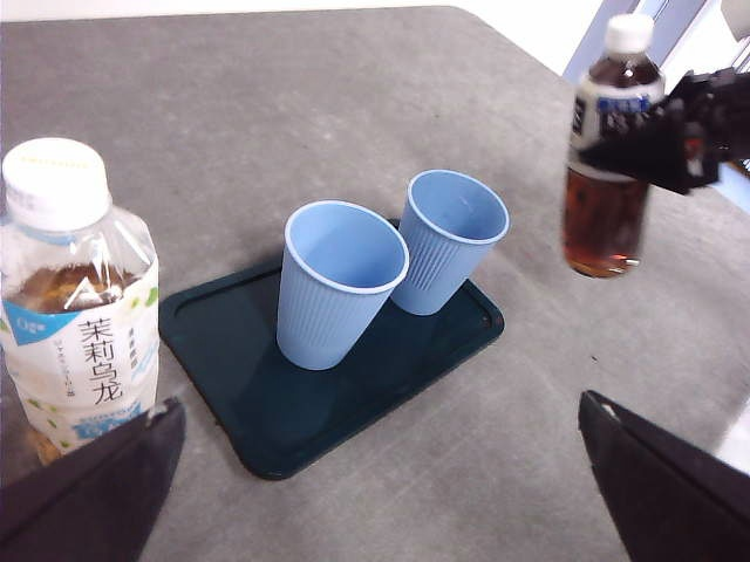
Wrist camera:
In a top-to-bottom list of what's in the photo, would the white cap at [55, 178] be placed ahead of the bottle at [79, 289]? Yes
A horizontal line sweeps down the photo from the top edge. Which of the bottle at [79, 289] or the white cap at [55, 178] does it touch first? The white cap
